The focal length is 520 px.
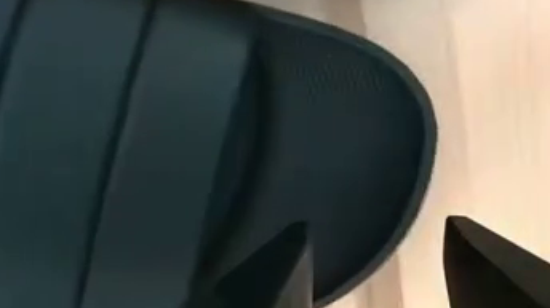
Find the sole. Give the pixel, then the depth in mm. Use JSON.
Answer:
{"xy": [125, 149], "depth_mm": 145}

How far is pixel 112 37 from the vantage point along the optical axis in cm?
14.3

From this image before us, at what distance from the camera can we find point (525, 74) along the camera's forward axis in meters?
0.172

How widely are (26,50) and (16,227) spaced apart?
4.7cm

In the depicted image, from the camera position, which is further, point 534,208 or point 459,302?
point 534,208

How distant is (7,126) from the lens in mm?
143

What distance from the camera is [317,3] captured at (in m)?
0.173

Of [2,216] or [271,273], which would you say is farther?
[2,216]

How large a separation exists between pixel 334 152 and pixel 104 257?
71mm

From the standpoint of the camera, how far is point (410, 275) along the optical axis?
0.179 metres

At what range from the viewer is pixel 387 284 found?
0.180 meters

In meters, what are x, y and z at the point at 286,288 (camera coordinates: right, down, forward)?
(0.002, 0.019, 0.074)

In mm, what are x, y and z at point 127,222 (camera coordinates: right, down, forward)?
(-40, 19, 147)

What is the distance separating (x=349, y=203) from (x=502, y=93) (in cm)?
7.0

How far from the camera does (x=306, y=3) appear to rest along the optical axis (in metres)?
0.173

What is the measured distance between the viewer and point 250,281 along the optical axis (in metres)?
0.076

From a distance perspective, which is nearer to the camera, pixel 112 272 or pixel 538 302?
pixel 538 302

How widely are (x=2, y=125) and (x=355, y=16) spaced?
0.109 metres
